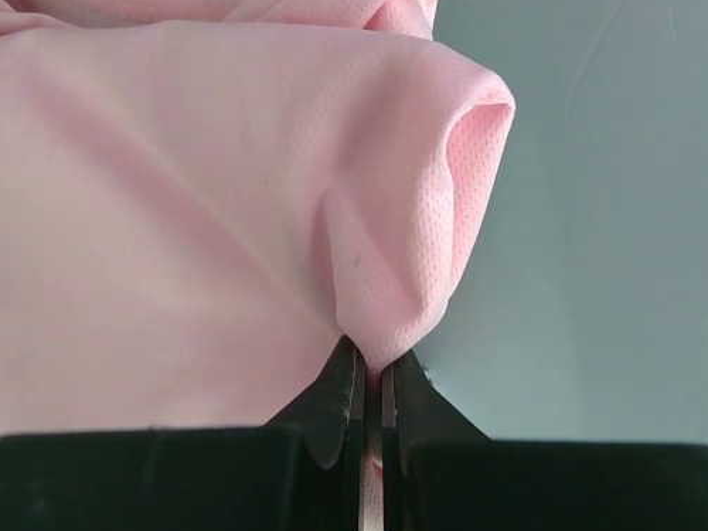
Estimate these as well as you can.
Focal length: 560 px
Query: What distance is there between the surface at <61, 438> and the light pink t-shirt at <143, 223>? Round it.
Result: 19 cm.
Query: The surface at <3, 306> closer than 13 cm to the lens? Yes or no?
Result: No.
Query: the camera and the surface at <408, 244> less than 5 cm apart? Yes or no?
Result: No.
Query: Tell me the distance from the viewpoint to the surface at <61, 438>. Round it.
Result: 4 cm.
